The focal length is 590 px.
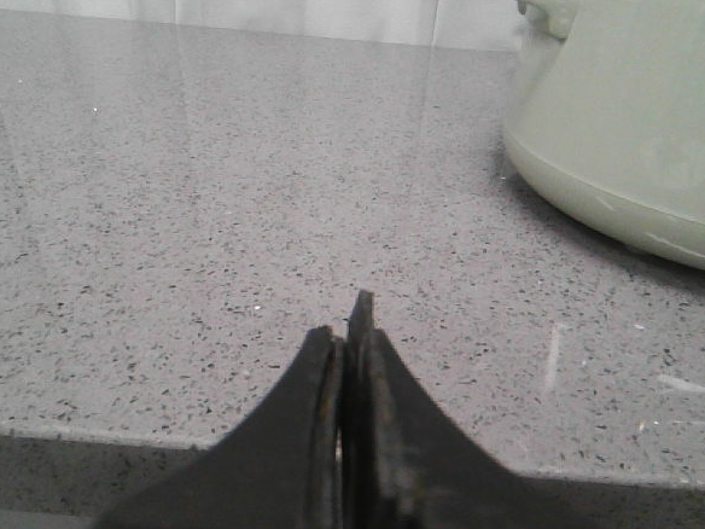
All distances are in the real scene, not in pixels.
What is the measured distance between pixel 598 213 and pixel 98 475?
237mm

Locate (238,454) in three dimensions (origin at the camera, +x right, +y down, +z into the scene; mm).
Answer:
(-14, 23, 72)

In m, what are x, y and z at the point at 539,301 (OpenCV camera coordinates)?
(0.082, 0.016, 0.262)

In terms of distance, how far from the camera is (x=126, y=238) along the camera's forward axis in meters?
0.285

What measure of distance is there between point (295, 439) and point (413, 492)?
1.9 centimetres

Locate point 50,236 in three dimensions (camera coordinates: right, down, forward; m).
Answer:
(-0.143, -0.014, 0.282)

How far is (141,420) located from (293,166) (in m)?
0.219

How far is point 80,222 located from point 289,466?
264 millimetres

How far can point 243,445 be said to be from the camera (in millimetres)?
75

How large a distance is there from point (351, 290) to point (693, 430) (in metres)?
0.135

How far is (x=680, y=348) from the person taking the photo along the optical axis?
0.241 m

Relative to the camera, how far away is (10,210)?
0.985ft

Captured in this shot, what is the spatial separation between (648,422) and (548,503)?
0.540ft

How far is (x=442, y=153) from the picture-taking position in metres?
0.413

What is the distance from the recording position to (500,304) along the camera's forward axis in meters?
0.258

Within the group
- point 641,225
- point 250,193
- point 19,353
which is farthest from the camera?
point 250,193

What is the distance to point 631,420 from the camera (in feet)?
0.670

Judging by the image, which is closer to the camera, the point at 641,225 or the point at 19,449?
the point at 19,449

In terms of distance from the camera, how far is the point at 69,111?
435mm

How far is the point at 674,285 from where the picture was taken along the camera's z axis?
28.1cm

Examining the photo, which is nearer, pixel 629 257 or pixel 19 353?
pixel 19 353

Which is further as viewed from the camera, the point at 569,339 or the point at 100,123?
the point at 100,123

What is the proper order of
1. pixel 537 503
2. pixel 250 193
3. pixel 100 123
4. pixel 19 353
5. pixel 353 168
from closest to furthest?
pixel 537 503
pixel 19 353
pixel 250 193
pixel 353 168
pixel 100 123
